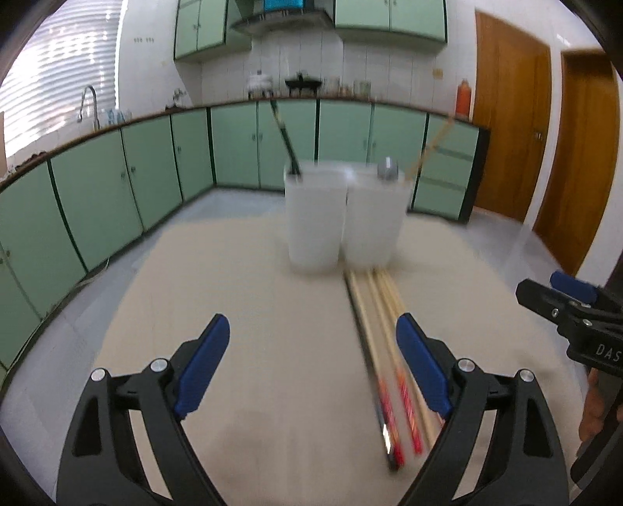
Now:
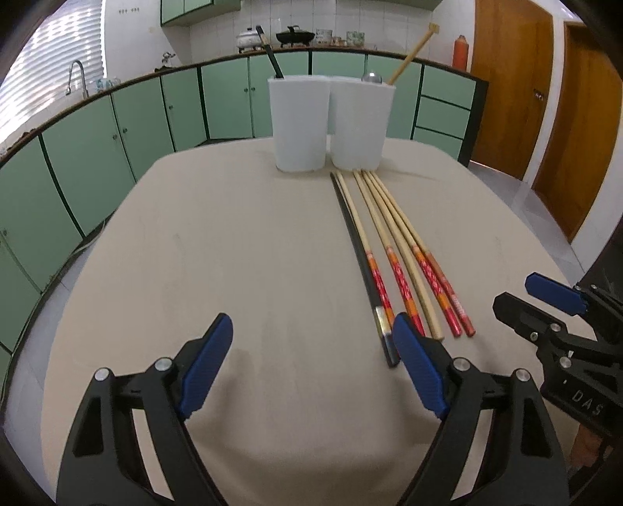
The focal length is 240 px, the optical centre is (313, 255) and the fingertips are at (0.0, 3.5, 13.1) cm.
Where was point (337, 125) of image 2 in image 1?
[352, 223]
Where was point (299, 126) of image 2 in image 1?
[313, 230]
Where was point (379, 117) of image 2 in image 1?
[393, 220]
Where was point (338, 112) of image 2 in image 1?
[354, 212]
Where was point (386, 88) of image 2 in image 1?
[402, 193]
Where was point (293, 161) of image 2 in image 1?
[306, 256]
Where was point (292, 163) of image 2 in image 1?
[305, 257]
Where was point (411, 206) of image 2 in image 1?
[420, 306]
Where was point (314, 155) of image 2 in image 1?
[327, 252]
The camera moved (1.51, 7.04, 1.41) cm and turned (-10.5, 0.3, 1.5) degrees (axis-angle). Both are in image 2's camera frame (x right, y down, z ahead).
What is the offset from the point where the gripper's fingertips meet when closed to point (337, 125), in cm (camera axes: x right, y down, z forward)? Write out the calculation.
Match in image 1: (352, 223)
Lens distortion: too large to triangulate
Estimated depth ≈ 25.9 cm
Right of the camera ≈ 3.0 cm
Down from the camera ≈ -15.8 cm
From the fingertips = (right, down, depth) - fingertips = (3.0, -15.8, 25.9) - (0.0, 3.5, 13.1) = (3.0, -19.3, 12.8) cm
Would closing now pinch that exact spot? no
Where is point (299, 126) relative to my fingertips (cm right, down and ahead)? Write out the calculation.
Match in image 1: (313, 230)
Lens distortion: too large to triangulate
Estimated depth ≈ 25.1 cm
Right of the camera ≈ -1.6 cm
Down from the camera ≈ -15.0 cm
From the fingertips = (right, down, depth) - fingertips = (-1.6, -15.0, 25.1) - (0.0, 3.5, 13.1) = (-1.6, -18.5, 12.0) cm
Would closing now pinch that exact spot? no
